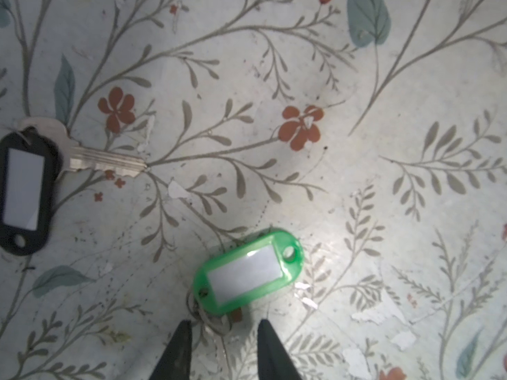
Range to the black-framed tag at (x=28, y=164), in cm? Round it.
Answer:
About 9 centimeters.
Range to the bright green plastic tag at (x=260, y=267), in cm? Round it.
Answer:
About 10 centimeters.
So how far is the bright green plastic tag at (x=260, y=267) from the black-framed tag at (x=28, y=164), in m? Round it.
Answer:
Roughly 0.10 meters in a straight line.
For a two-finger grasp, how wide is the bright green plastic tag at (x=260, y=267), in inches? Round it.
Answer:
Roughly 1 inch.
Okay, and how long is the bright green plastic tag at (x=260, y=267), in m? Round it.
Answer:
Around 0.05 meters long.
